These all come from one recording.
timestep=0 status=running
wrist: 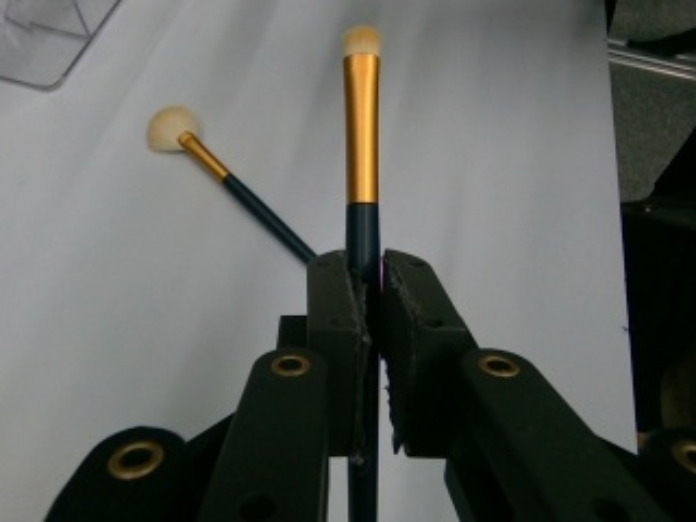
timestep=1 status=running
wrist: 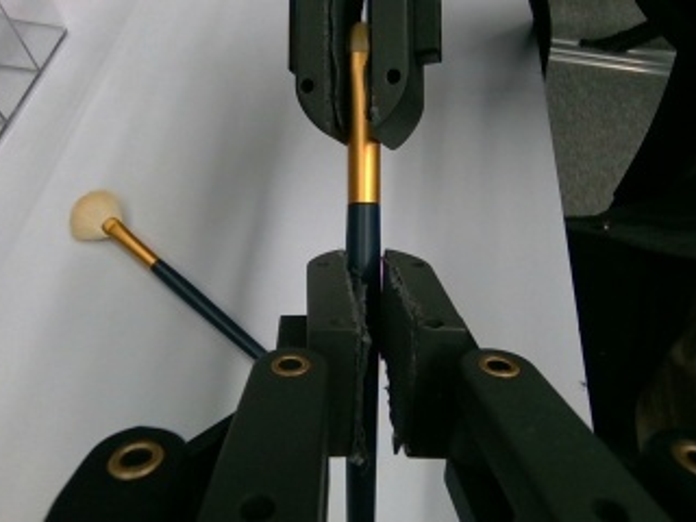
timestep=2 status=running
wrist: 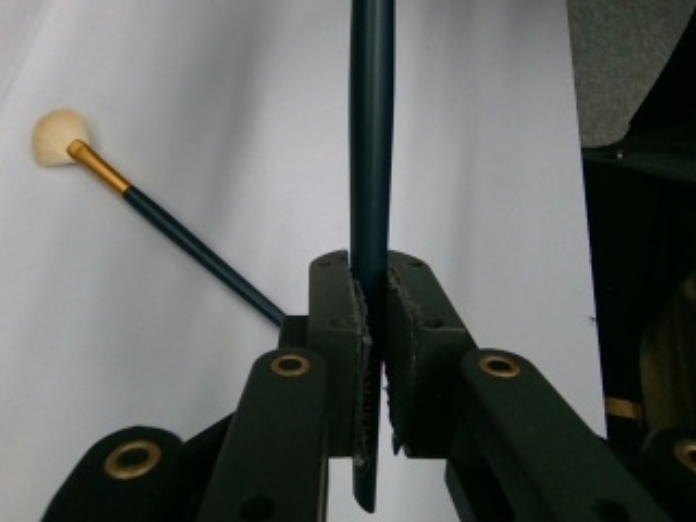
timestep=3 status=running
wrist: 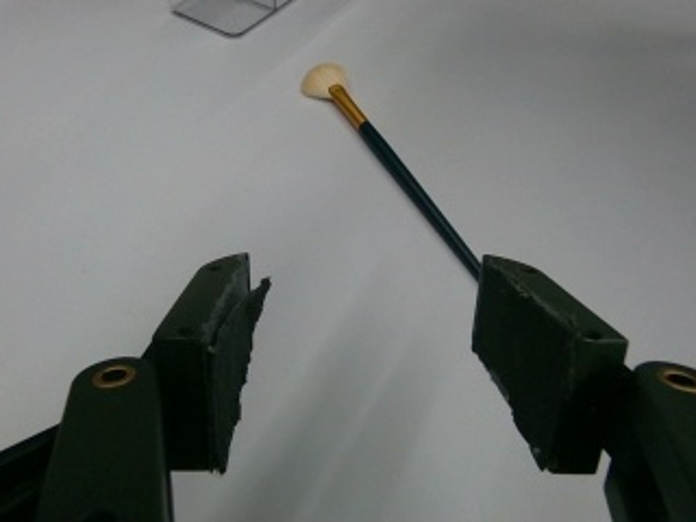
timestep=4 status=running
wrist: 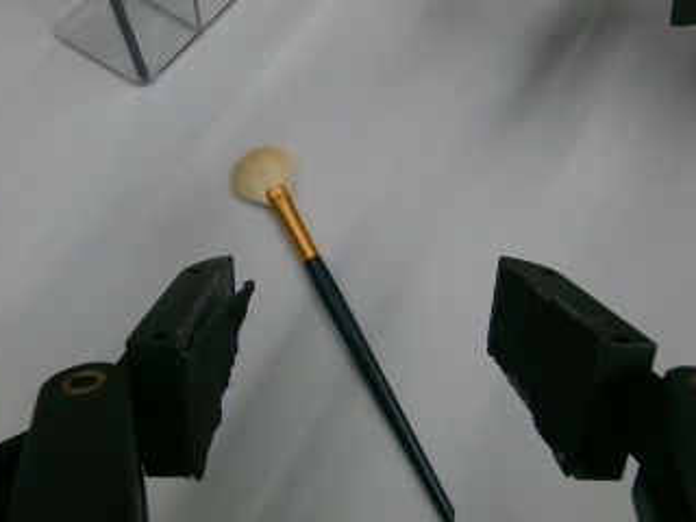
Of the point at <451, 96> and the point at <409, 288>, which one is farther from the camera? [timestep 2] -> point at <451, 96>
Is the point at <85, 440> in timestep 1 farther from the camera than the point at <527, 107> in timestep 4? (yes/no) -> no
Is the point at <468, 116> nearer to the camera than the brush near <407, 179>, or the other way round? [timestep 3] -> brush near <407, 179>
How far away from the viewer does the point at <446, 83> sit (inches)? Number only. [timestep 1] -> 11.5
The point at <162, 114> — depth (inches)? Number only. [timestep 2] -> 8.4
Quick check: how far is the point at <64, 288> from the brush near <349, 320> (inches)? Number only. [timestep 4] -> 4.4
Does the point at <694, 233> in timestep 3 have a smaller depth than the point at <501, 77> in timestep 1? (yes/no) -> yes
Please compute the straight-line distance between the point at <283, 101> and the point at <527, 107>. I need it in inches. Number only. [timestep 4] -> 4.7
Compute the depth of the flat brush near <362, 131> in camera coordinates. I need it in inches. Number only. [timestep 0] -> 3.7
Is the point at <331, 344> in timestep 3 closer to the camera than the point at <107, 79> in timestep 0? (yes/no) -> yes
